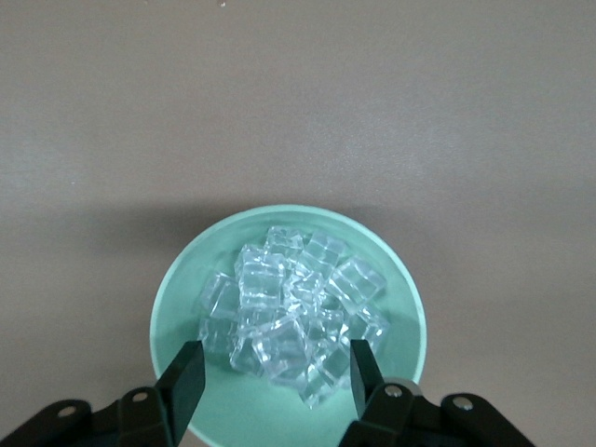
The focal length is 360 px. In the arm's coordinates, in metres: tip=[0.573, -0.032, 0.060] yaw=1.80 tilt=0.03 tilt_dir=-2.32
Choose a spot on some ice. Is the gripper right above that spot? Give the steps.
Ice: at (289, 321)
Where the gripper would land: (281, 324)
Gap right in the picture ≈ 0.004 m
Gap up in the picture ≈ 0.001 m
Picture right, in the arm's axes = (cos(yaw), sin(yaw)) = (cos(1.80), sin(1.80)) = (-0.227, 0.974)
Picture up, in the arm's axes = (-sin(yaw), cos(yaw)) = (-0.974, -0.227)
Move = gap right × picture right + gap up × picture up = 0.004 × (-0.227, 0.974) + 0.001 × (-0.974, -0.227) = (-0.002, 0.004) m
Target = tip + move = (0.573, -0.032) + (-0.002, 0.004) = (0.571, -0.028) m
Length of the move = √((-0.002)² + 0.004²) = 0.004 m
Lined up (within 0.02 m)? 0.004 < 0.02, so yes
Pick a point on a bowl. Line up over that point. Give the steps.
Bowl: at (186, 279)
Where the gripper would land: (281, 324)
Gap right in the picture ≈ -0.049 m
Gap up in the picture ≈ 0.028 m
Picture right, in the arm's axes = (cos(yaw), sin(yaw)) = (cos(1.80), sin(1.80)) = (-0.227, 0.974)
Picture up, in the arm's axes = (-sin(yaw), cos(yaw)) = (-0.974, -0.227)
Move = gap right × picture right + gap up × picture up = -0.049 × (-0.227, 0.974) + 0.028 × (-0.974, -0.227) = (-0.016, -0.054) m
Target = tip + move = (0.573, -0.032) + (-0.016, -0.054) = (0.557, -0.086) m
Length of the move = √((-0.016)² + (-0.054)²) = 0.056 m
Lined up before moving (within 0.02 m)? 0.056 ≥ 0.02, so no
